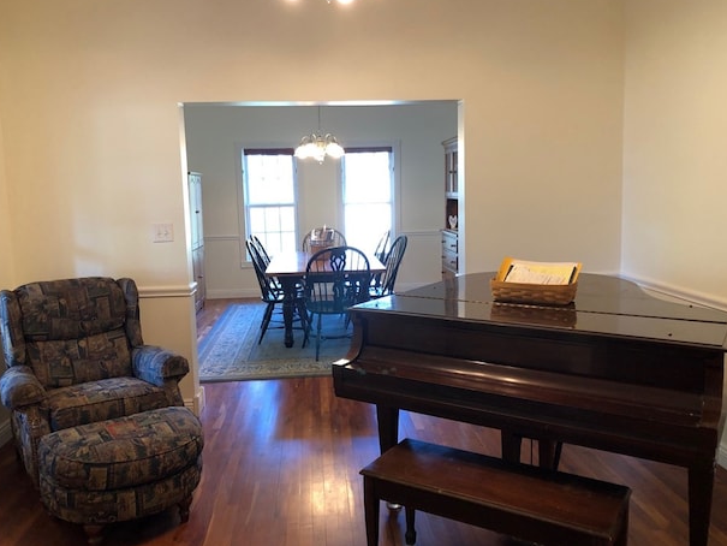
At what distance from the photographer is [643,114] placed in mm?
3314

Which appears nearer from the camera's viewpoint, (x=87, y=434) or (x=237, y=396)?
(x=87, y=434)

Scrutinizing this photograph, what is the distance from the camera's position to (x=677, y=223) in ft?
9.96

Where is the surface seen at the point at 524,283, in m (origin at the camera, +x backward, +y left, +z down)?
(-2.20, -0.62, 0.04)

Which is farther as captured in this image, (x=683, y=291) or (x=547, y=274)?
(x=683, y=291)

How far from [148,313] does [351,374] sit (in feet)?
6.09

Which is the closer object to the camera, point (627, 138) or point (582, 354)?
point (582, 354)

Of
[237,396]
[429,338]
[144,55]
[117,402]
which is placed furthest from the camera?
[237,396]

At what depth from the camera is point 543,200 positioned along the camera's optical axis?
3.59 m

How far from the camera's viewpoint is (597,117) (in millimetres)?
3520

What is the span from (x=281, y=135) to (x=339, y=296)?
11.1ft

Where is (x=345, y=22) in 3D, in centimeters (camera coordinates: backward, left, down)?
(-337, 11, -148)

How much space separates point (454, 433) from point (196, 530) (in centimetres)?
151

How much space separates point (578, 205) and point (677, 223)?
2.19 ft

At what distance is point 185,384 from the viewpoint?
358 cm

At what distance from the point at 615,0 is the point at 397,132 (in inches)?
163

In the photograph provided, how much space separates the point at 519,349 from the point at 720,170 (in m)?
1.60

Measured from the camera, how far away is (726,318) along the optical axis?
76.0 inches

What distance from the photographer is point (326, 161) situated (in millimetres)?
7429

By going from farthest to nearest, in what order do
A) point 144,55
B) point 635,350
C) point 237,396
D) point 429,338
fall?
point 237,396
point 144,55
point 429,338
point 635,350

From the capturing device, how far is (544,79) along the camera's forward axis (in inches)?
137

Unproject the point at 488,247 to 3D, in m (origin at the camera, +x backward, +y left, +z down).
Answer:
(-3.61, -0.79, -0.16)

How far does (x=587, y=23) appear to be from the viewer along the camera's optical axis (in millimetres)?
3443
